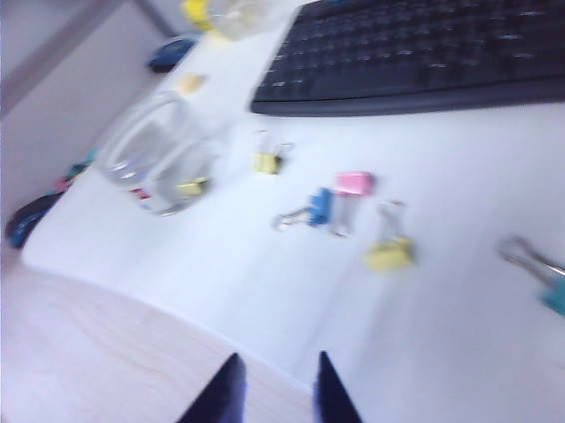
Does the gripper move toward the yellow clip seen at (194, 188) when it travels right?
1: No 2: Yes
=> 1
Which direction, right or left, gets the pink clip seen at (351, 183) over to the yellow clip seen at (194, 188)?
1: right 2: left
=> 2
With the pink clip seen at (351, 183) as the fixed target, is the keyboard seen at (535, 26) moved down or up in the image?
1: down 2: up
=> 1
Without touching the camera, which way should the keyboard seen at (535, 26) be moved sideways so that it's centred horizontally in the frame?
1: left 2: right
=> 1
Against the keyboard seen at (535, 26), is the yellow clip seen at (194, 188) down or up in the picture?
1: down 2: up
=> 1
